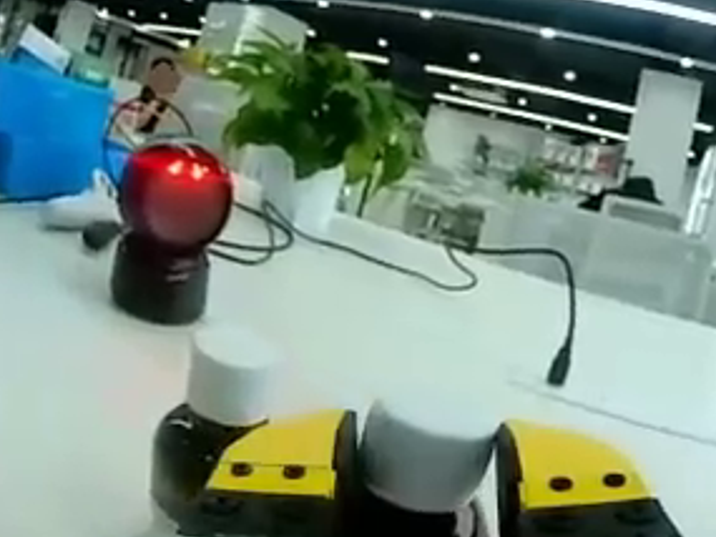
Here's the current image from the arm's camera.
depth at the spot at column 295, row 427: 109mm
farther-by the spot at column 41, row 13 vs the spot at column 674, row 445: 4932mm
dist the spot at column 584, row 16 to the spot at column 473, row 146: 1640mm
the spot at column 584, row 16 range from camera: 4006mm
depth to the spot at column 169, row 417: 169mm
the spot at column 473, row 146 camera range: 4917mm
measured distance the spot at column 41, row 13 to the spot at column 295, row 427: 7254mm
